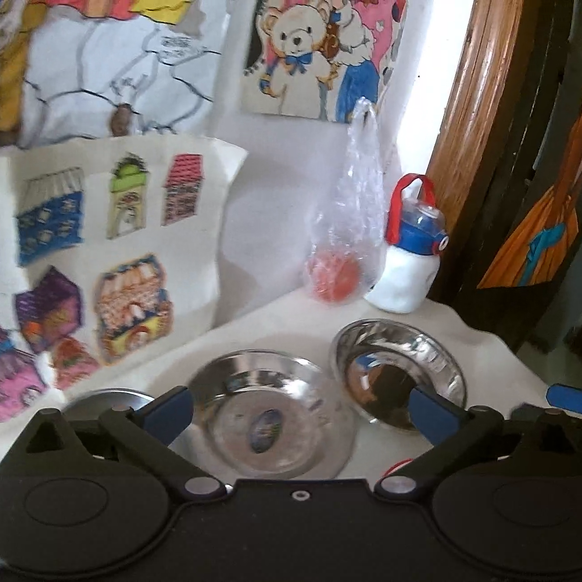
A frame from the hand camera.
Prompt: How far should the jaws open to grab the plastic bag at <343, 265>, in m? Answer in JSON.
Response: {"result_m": 0.071}

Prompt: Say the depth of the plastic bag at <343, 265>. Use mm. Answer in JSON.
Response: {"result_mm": 419}

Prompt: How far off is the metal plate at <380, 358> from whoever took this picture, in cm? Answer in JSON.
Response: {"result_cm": 38.3}

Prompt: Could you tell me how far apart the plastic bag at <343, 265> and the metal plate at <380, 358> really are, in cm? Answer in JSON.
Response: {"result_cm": 12.5}

